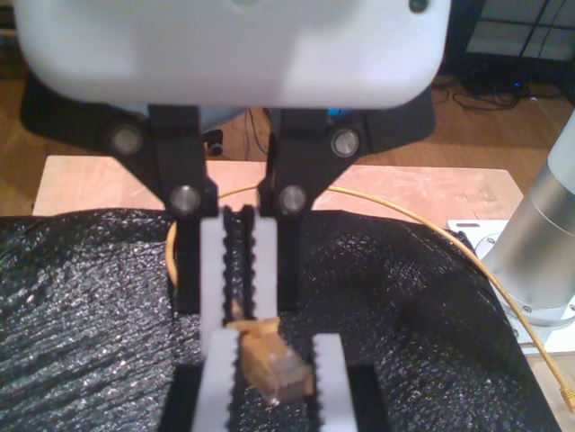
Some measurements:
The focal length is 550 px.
Prompt: Judging from the image, how far is the spot at pixel [159, 287] from the spot at pixel [520, 15], in meters? Answer in JSON.
Response: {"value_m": 3.066}

Prompt: What is the Euclidean distance between the spot at pixel [543, 13] and the spot at pixel [106, 144], in meters? Answer in JSON.
Response: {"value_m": 3.332}

Prompt: Estimate how far the spot at pixel [311, 282] lies from the spot at pixel [115, 355] in the physical scene. Give it in meters. Answer in JSON.
Response: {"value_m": 0.171}

Prompt: Does the spot at pixel [159, 287] appear closer to the camera than the spot at pixel [543, 13] in this picture? Answer in JSON.
Response: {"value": true}

Prompt: Find the depth of the spot at pixel [106, 144]. Give it in meters. Answer in JSON.
Response: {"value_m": 0.129}

Prompt: Depth to the spot at pixel [520, 15], please. Give it in meters. Answer in JSON.
Response: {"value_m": 2.958}

Prompt: If I'm looking through this camera, how far away is the spot at pixel [115, 355], in meters? Answer in JSON.
Response: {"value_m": 0.408}

Prompt: distance camera the spot at pixel [446, 71]
Give it in meters. Answer in JSON.
Response: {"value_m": 3.149}

